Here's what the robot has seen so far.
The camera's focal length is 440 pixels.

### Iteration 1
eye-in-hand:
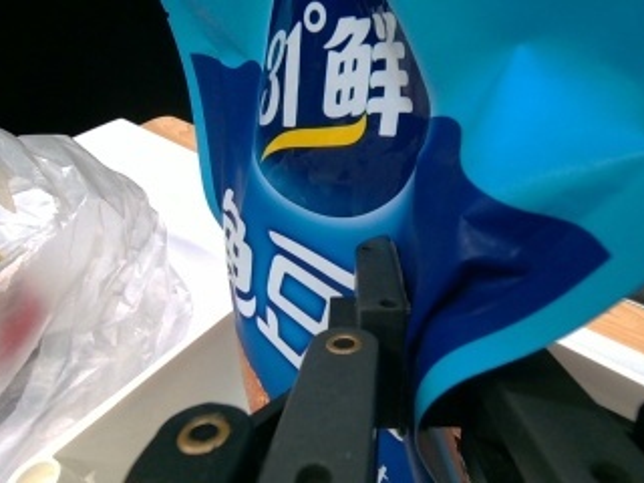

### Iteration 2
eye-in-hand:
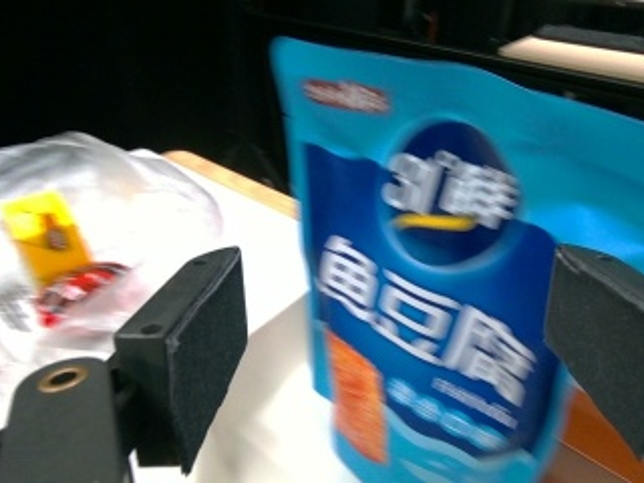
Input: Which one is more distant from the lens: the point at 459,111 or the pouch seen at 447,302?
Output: the pouch seen at 447,302
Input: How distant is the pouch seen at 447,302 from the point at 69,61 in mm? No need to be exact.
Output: 1301 mm
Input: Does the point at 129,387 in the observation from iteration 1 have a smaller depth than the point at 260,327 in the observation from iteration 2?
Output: yes
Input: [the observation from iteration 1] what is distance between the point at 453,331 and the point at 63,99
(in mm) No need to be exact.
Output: 1243 mm
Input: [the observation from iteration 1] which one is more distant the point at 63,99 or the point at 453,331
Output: the point at 63,99
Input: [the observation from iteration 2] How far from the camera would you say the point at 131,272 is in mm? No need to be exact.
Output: 282 mm
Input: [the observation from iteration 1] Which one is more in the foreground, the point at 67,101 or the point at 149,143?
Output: the point at 149,143
